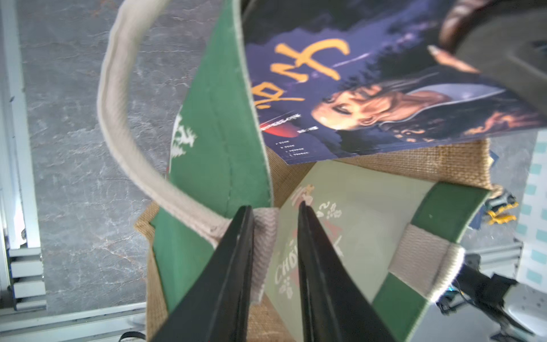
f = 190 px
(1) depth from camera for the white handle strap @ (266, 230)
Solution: around 8.7 centimeters
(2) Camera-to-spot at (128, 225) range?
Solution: around 27.5 centimeters
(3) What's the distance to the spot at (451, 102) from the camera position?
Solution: around 7.7 centimeters
